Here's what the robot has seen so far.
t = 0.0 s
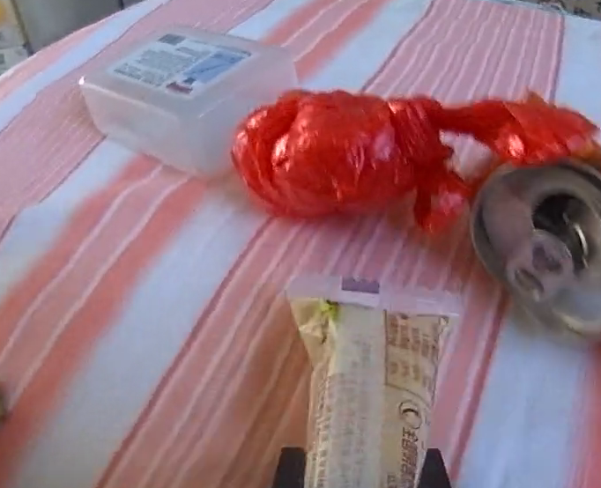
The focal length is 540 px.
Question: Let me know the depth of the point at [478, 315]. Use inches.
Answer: 5.6 inches

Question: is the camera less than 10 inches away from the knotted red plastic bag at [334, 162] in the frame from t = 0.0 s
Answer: yes

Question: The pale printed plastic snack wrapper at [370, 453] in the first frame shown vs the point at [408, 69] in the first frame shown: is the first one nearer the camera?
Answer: yes

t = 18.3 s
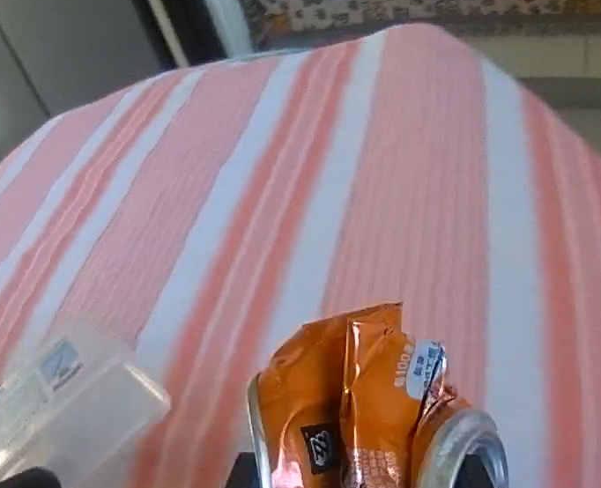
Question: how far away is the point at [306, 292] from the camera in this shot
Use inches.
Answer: 10.8 inches

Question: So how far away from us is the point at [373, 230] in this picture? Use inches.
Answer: 11.4 inches

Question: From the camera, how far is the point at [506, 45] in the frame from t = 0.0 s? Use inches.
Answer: 10.3 inches

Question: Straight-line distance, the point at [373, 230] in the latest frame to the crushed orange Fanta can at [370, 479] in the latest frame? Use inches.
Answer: 8.2 inches

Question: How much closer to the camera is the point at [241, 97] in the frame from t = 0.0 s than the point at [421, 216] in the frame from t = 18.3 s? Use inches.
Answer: 3.5 inches

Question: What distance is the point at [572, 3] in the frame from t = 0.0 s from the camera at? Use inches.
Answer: 29.4 inches

